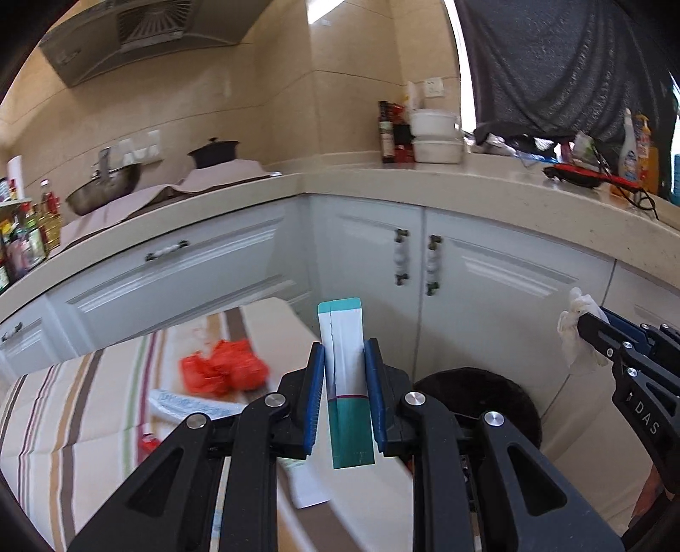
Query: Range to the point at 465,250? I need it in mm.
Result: 403 millimeters
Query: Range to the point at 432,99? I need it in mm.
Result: 795 millimeters
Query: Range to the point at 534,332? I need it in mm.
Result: 336 millimeters
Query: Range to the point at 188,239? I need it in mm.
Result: 551 millimeters
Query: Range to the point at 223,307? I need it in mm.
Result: 672 millimeters
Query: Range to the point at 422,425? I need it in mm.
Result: 64 millimeters
